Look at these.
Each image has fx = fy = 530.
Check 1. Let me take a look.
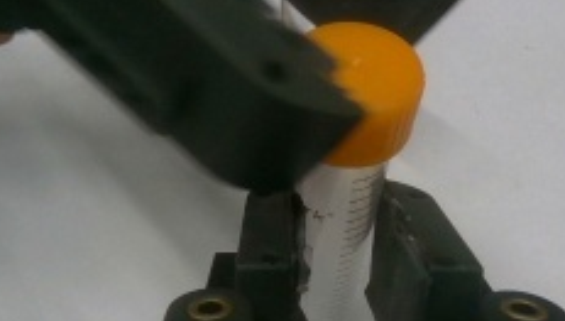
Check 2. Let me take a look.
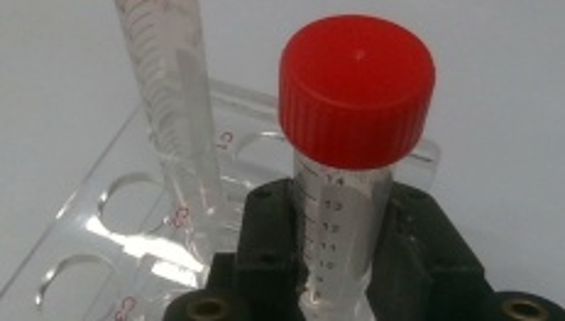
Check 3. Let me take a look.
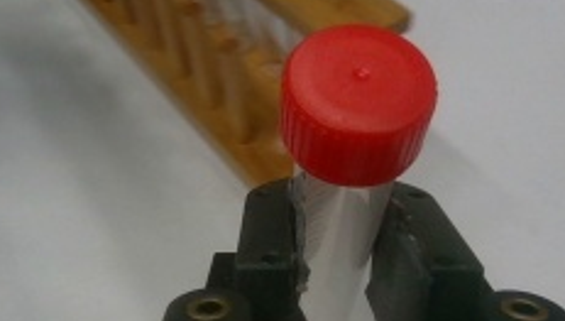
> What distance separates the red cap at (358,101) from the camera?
5.6 centimetres
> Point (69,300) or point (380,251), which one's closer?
point (380,251)
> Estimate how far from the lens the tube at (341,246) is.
8.1 centimetres
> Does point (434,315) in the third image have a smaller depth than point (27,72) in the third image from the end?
yep
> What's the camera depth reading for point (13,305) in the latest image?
22.6 centimetres
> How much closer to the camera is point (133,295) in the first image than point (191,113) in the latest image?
5.5 centimetres
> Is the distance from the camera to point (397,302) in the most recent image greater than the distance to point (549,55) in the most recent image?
nope
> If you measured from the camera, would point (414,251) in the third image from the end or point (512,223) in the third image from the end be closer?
point (414,251) in the third image from the end
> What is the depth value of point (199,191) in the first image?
25.7 centimetres
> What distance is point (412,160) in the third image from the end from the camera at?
27.2 centimetres
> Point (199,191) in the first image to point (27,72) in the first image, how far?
13.9 centimetres
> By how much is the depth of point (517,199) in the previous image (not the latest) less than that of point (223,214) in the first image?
4.1 centimetres
